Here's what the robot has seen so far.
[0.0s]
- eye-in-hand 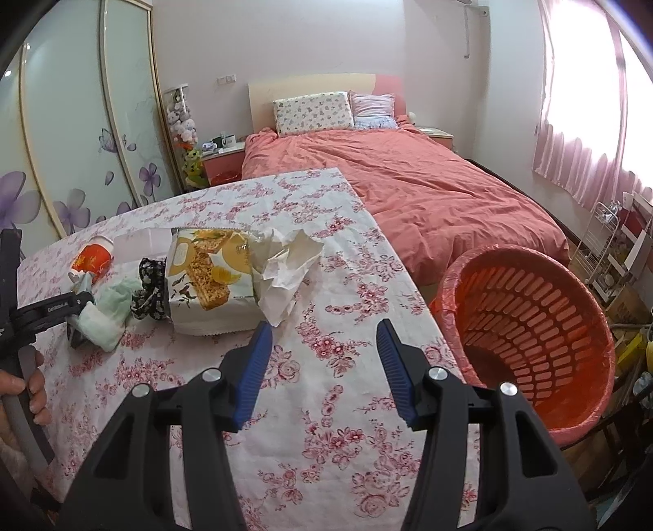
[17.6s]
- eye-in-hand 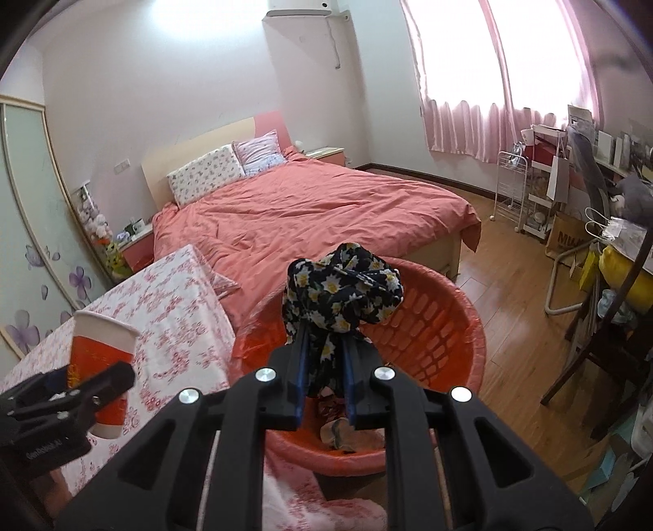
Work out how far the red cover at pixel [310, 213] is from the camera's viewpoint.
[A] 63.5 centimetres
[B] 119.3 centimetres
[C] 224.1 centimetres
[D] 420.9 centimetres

[B] 119.3 centimetres

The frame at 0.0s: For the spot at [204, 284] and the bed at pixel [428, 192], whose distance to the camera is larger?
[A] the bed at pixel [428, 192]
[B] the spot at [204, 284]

[A] the bed at pixel [428, 192]

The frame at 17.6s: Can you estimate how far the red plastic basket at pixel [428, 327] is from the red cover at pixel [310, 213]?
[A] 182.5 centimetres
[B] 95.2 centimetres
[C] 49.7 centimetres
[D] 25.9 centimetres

[B] 95.2 centimetres

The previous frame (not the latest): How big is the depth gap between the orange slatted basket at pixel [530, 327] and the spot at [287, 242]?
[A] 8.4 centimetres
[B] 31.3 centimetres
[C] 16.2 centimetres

[A] 8.4 centimetres

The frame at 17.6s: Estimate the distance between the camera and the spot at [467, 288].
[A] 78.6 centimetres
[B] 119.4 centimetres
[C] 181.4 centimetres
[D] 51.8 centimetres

[B] 119.4 centimetres

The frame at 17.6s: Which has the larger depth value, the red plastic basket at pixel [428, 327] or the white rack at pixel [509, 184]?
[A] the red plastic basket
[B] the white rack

[B] the white rack

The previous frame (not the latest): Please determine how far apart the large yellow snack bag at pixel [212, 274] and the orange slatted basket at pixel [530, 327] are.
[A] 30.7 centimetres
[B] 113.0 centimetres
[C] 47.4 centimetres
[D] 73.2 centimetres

[C] 47.4 centimetres

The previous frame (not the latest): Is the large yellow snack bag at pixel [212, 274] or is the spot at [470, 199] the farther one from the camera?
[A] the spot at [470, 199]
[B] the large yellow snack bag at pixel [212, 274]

[A] the spot at [470, 199]

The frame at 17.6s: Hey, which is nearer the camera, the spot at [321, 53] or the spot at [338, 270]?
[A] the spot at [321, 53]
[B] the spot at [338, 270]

[B] the spot at [338, 270]

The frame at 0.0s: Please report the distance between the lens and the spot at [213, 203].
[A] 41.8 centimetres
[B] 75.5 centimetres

[A] 41.8 centimetres

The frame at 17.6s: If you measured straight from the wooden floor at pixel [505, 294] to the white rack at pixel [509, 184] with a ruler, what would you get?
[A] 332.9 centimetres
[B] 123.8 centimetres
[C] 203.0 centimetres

[B] 123.8 centimetres

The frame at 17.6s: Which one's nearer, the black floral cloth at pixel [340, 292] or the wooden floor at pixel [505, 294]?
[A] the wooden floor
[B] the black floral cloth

[B] the black floral cloth

